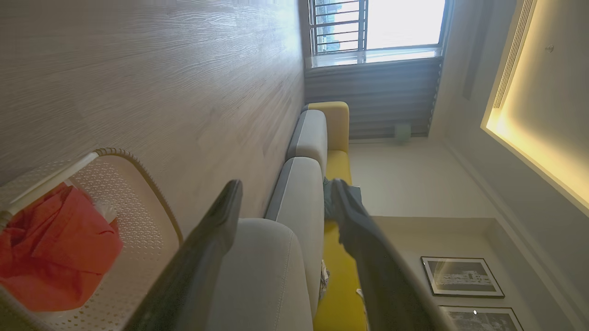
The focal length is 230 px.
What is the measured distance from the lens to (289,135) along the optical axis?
2170 millimetres

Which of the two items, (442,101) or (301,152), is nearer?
(301,152)

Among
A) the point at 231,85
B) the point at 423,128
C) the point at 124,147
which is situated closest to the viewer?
the point at 124,147

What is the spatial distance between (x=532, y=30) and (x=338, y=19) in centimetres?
208.8

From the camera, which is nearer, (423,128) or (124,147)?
(124,147)

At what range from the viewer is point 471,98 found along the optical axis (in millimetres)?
2749

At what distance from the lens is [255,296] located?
56.2 centimetres

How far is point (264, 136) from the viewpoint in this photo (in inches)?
58.58

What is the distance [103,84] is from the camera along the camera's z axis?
0.461m

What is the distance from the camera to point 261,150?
4.630 ft

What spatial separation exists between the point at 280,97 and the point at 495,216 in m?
2.351

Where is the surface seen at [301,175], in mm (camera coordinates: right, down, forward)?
(63, 130, 1668)

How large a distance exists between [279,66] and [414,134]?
258.6cm

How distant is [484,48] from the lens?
2.507m

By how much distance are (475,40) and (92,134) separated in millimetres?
3738

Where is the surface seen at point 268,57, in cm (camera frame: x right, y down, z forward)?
(-16.9, -70.7, 158.2)

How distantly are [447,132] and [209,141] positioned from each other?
3.585m

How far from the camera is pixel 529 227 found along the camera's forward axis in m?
1.901

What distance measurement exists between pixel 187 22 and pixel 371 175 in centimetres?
264.3

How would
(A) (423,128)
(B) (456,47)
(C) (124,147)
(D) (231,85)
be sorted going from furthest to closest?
1. (A) (423,128)
2. (B) (456,47)
3. (D) (231,85)
4. (C) (124,147)

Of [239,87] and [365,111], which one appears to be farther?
[365,111]

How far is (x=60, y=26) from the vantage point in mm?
377

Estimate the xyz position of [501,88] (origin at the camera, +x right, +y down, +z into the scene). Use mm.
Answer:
(2238, -751, 2313)
